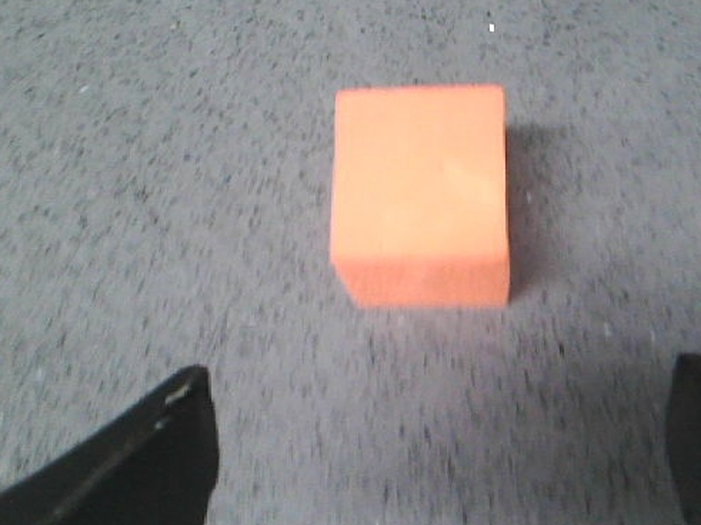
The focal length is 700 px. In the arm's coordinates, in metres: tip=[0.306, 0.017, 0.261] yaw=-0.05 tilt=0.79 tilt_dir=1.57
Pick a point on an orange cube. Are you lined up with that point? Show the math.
Orange cube: pixel (420, 181)
Going straight down, the gripper lands at: (478, 487)
Offset right in the image: about -0.015 m
Offset up in the image: about 0.090 m
Image right, in the arm's axes = (cos(yaw), sin(yaw)) = (cos(-0.05), sin(-0.05)) = (0.999, -0.050)
Image up, in the arm's axes = (-sin(yaw), cos(yaw)) = (0.050, 0.999)
Move = offset right * image right + offset up * image up = -0.015 * (0.999, -0.050) + 0.090 * (0.050, 0.999) = (-0.010, 0.091) m
Goal = tip + move = (0.306, 0.017) + (-0.010, 0.091) = (0.296, 0.108) m
Length of the move = sqrt((-0.010)^2 + 0.091^2) = 0.092 m
Lined up (within 0.02 m)? 0.092 >= 0.02, so no
